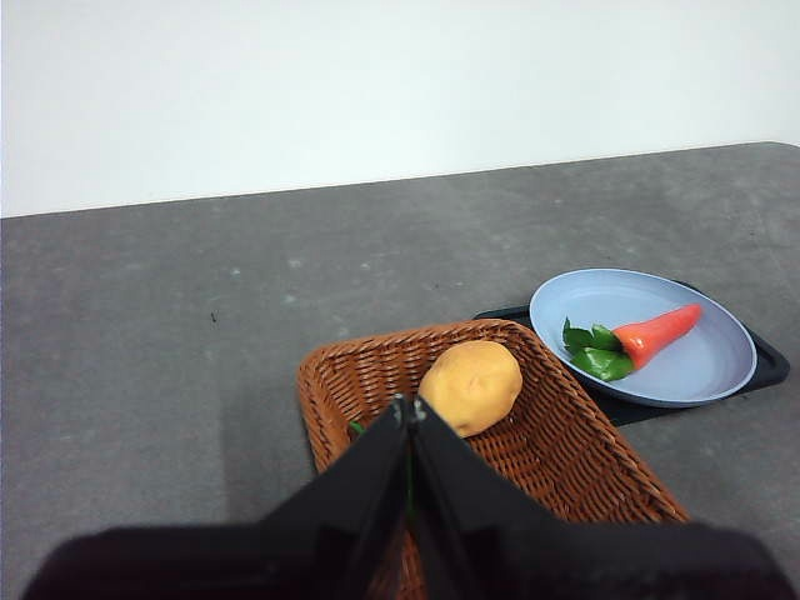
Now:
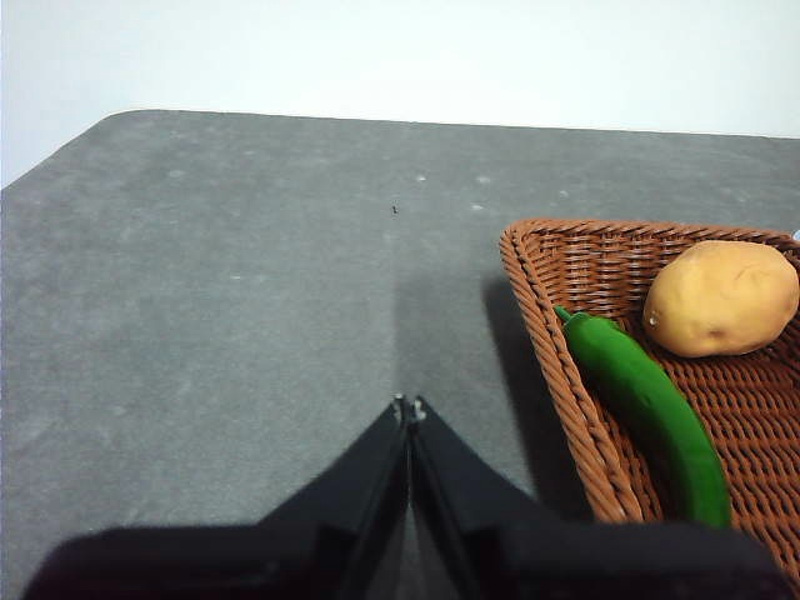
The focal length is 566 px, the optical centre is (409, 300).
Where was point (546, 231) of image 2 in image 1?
[337, 356]
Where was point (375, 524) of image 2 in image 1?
on the gripper
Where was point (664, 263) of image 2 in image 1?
[431, 359]
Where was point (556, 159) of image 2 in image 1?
[358, 224]
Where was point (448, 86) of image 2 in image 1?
[250, 162]
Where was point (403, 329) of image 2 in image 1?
[230, 459]
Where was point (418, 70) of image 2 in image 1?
[217, 152]
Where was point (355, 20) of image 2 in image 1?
[144, 116]
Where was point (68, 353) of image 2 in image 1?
out of view
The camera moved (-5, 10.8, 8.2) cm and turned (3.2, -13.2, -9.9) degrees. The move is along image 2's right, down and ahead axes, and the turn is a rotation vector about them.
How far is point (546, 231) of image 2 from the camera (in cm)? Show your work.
Same point in image 1: (337, 356)
Lens distortion: small
Corrected for the turn = (337, 356) rotated by (-3.2, 13.2, 9.9) degrees = (456, 386)
Shift in y = 386 - 231 = 155 px
Pixels from centre = 386 - 300 = 86 px
Depth = (focal length × move down - pixels from centre × move ahead) / shift = (566 × 10.8 - 86 × 8.2) / 155 = (6112.8 - 705.2) / 155 = 5407.6 / 155 = 34.9 cm
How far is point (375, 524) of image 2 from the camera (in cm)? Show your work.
Same point in image 1: it moves with the camera, so can't triangulate
Estimated depth ≈ 8.4 cm
